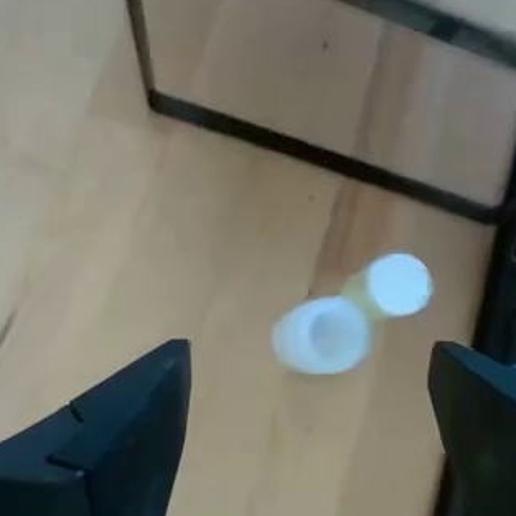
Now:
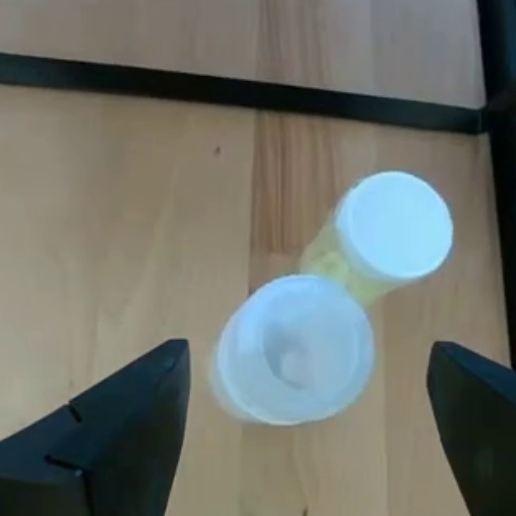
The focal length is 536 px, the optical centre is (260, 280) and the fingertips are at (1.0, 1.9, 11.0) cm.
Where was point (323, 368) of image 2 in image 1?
[341, 348]
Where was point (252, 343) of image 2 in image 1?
[302, 328]
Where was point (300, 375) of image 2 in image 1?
[327, 349]
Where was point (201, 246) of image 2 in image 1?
[285, 259]
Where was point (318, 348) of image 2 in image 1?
[340, 338]
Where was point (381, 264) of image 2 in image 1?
[384, 303]
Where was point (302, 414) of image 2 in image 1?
[323, 369]
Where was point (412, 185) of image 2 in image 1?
[414, 267]
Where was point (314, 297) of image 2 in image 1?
[343, 311]
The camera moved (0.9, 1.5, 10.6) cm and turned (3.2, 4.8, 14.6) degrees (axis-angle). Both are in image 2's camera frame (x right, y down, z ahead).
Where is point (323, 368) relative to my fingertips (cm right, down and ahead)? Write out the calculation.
Match in image 1: (341, 348)
Lens distortion: small
Without the rotation = (341, 348) rotated by (-3.2, -4.8, -14.6) degrees = (315, 361)
Disparity in x = 315 - 323 = -8 px, too small to triangulate
Depth ≈ 11.7 cm
Right of the camera = (x - centre x) × depth / focal length = (323 - 260) × 11.7 / 536 = 1.4 cm
Down from the camera = (y - centre y) × depth / focal length = (368 - 280) × 11.7 / 536 = 1.9 cm
Offset = (right, down, depth) - fingertips = (1.4, 1.9, 11.7) - (1.0, 1.9, 11.0) = (0.4, 0.0, 0.7) cm
Between the fingers? maybe
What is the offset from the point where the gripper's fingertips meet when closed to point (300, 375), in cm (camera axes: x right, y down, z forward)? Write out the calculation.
Match in image 1: (327, 349)
Lens distortion: small, but the shift is too small to rely on once the turn is undone
Depth ≈ 11.7 cm
Right of the camera = (x - centre x) × depth / focal length = (300 - 260) × 11.7 / 536 = 0.9 cm
Down from the camera = (y - centre y) × depth / focal length = (375 - 280) × 11.7 / 536 = 2.1 cm
Offset = (right, down, depth) - fingertips = (0.9, 2.1, 11.7) - (1.0, 1.9, 11.0) = (-0.1, 0.2, 0.7) cm
Between the fingers? maybe
